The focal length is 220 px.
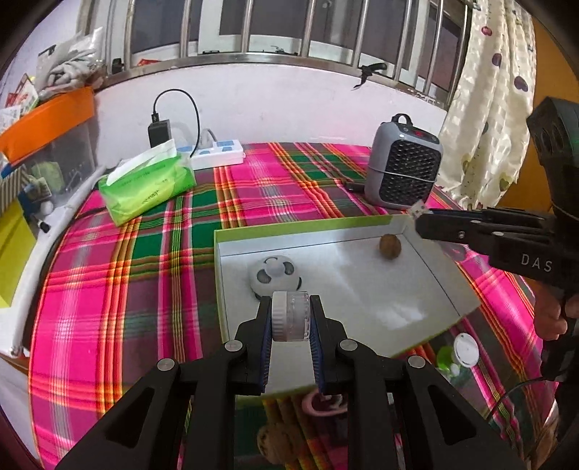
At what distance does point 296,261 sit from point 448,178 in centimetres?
74.6

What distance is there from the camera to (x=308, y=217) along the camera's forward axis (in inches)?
11.13

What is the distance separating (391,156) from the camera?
260 millimetres

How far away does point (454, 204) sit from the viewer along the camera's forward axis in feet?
1.297

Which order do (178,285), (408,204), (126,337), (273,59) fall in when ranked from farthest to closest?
(273,59)
(408,204)
(178,285)
(126,337)

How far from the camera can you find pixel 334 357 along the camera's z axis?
74 millimetres

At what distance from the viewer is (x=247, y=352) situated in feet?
0.250

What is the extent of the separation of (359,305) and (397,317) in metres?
0.041

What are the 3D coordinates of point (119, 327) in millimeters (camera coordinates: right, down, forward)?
(-152, 73, 148)

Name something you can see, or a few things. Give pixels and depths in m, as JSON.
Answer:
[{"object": "green-rimmed white box", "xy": [362, 300], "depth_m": 0.199}, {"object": "round white gadget", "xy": [275, 277], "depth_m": 0.186}, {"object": "green tissue pack", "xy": [148, 184], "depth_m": 0.251}, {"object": "power strip", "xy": [217, 148], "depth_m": 0.371}, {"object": "grey heater", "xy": [404, 166], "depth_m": 0.268}, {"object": "white lid", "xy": [290, 317], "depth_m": 0.100}]

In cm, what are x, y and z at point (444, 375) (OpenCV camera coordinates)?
(12.9, 10.7, 12.8)

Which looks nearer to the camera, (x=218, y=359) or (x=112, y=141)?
(x=218, y=359)

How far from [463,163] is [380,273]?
67.9 centimetres

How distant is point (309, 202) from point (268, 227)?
0.114 metres

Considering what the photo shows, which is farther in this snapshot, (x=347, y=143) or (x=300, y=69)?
(x=347, y=143)

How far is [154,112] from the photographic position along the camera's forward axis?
28.9 cm

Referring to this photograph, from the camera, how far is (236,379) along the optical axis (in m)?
0.064

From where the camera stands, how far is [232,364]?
6.9 cm
